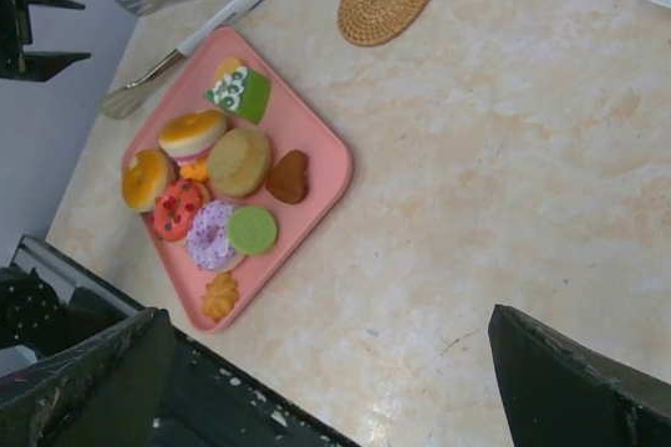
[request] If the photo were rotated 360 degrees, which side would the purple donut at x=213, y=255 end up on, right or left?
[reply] left
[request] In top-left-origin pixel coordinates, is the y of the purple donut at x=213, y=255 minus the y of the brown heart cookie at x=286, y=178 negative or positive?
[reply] positive
